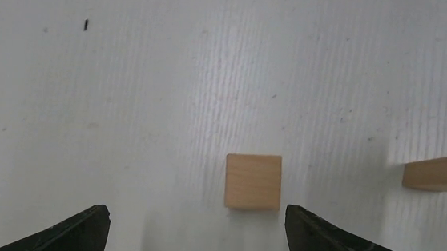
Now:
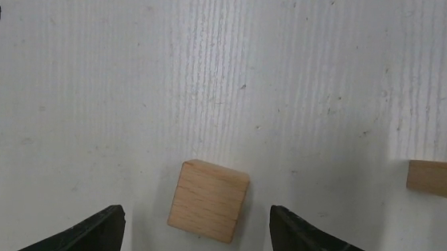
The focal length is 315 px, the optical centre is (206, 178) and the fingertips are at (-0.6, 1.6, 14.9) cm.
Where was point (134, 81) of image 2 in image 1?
[188, 84]
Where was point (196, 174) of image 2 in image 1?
[240, 161]
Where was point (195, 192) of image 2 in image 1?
[241, 175]
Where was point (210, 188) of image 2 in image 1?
[252, 169]
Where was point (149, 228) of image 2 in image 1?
[192, 208]
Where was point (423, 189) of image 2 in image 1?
[415, 184]
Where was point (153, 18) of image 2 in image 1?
[207, 39]
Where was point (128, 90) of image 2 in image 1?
[181, 91]
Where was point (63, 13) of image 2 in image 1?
[137, 30]
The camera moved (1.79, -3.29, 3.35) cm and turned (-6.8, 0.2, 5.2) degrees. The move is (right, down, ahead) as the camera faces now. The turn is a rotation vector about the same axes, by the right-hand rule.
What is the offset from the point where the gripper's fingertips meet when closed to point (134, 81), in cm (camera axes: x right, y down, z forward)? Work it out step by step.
Match in image 1: (188, 84)
Lens distortion: small
Corrected for the turn = (188, 84) rotated by (6.8, -0.2, -5.2) degrees = (176, 44)
Disparity in x = 176 - 134 = 42 px
Pixels from centre = 176 - 206 = -30 px
Depth = (focal length × move right - pixels from centre × move ahead) / disparity = (315 × 1.79 - (-30) × 3.35) / 42 = (563.85 - (-100.5)) / 42 = 664.35 / 42 = 15.8 cm
Right of the camera = (x - centre x) × depth / focal length = (134 - 206) × 15.8 / 315 = -3.6 cm
Down from the camera = (y - centre y) × depth / focal length = (81 - 178) × 15.8 / 315 = -4.9 cm
From the fingertips = (right, down, depth) - fingertips = (-3.6, -4.9, 15.8) - (-0.6, 1.6, 14.9) = (-3.0, -6.5, 0.9) cm
Would the fingertips close on that exact spot? no
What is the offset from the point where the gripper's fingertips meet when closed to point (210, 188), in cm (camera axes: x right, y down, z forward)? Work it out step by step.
Match in image 1: (252, 169)
Lens distortion: small
Corrected for the turn = (252, 169) rotated by (6.8, -0.2, -5.2) degrees = (249, 127)
Disparity in y = 127 - 188 = -61 px
Pixels from centre = 127 - 178 = -51 px
Depth = (focal length × move down - pixels from centre × move ahead) / disparity = (315 × (-3.29) - (-51) × 3.35) / (-61) = (-1036.35 - (-170.85)) / (-61) = -865.5 / (-61) = 14.2 cm
Right of the camera = (x - centre x) × depth / focal length = (210 - 206) × 14.2 / 315 = 0.2 cm
Down from the camera = (y - centre y) × depth / focal length = (188 - 178) × 14.2 / 315 = 0.5 cm
From the fingertips = (right, down, depth) - fingertips = (0.2, 0.5, 14.2) - (-0.6, 1.6, 14.9) = (0.8, -1.1, -0.7) cm
Would the fingertips close on that exact spot? maybe
